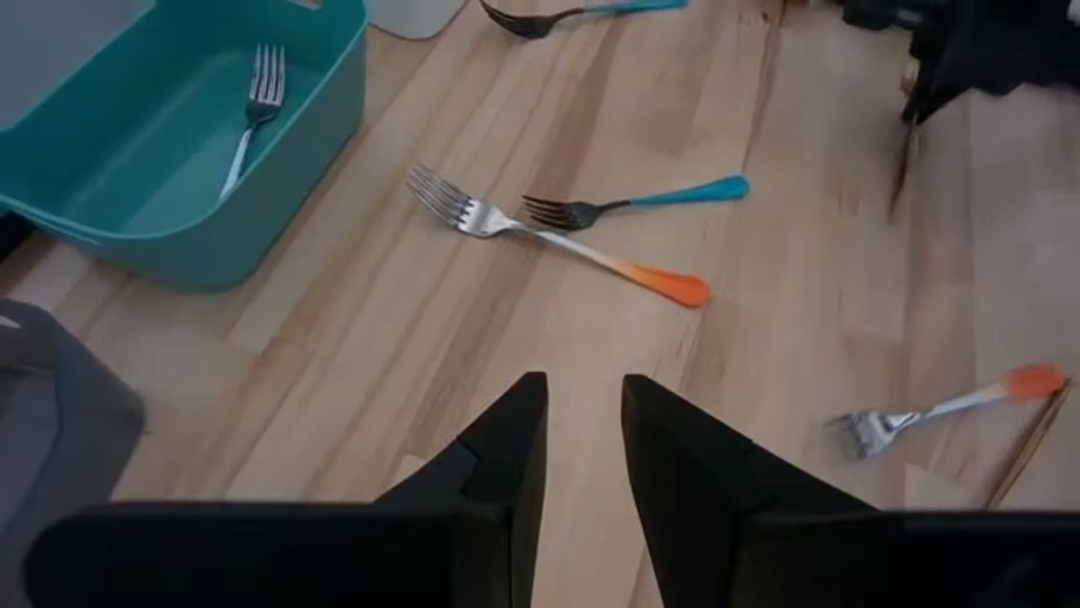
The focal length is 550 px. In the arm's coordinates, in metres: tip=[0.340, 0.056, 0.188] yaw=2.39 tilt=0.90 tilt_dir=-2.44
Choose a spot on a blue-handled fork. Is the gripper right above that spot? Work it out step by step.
Blue-handled fork: at (567, 217)
Spot straight below the gripper: (509, 543)
Offset right in the picture ~ 0.031 m
Offset up in the picture ~ 0.200 m
Picture right, in the arm's axes = (cos(yaw), sin(yaw)) = (cos(2.39), sin(2.39)) = (-0.731, 0.683)
Picture up, in the arm's axes = (-sin(yaw), cos(yaw)) = (-0.683, -0.731)
Move = offset right * picture right + offset up * picture up = 0.031 * (-0.731, 0.683) + 0.200 * (-0.683, -0.731) = (-0.159, -0.125) m
New position = tip + move = (0.340, 0.056) + (-0.159, -0.125) = (0.181, -0.069) m
Distance to move = sqrt((-0.159)**2 + (-0.125)**2) = 0.202 m
Lined up (within 0.02 m)? 0.202 >= 0.02, so no
